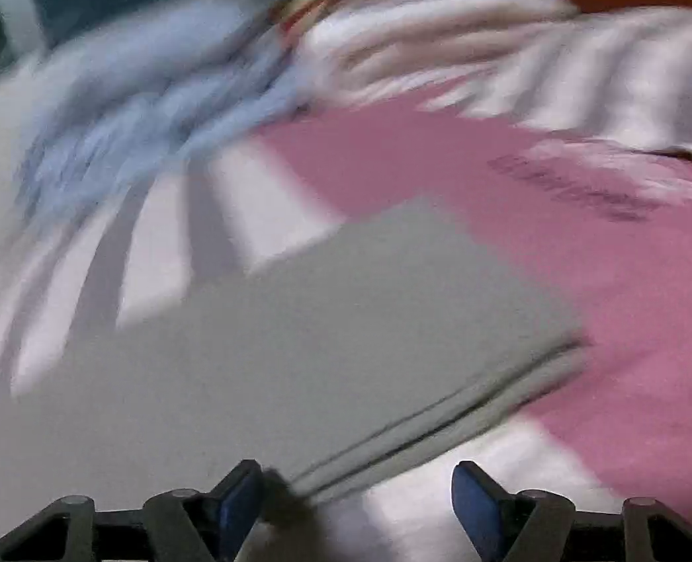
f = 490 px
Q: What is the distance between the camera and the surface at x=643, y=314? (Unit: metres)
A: 0.191
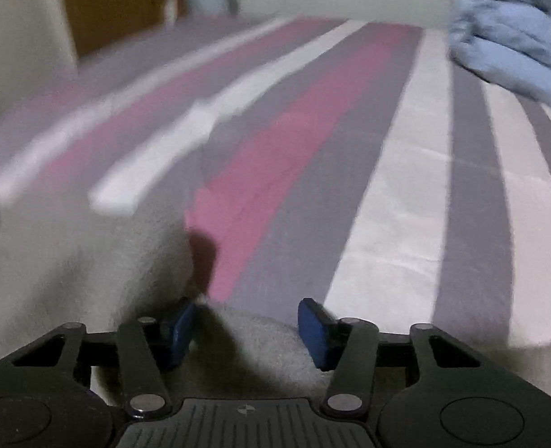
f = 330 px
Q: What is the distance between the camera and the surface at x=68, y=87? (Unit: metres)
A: 0.498
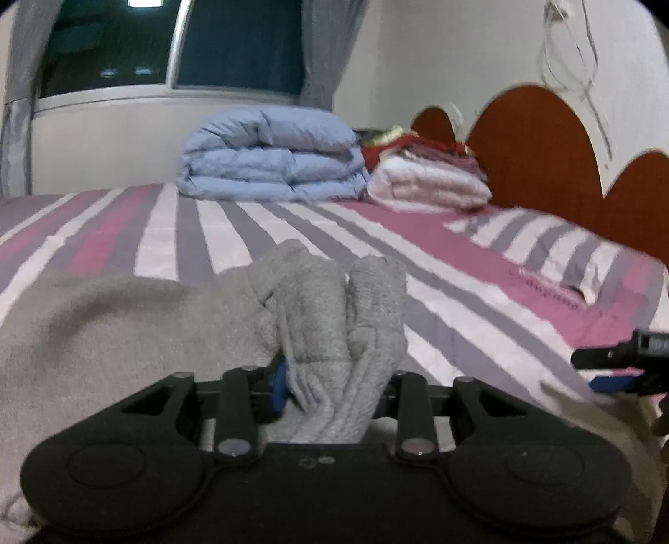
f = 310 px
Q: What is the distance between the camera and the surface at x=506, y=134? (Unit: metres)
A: 0.937
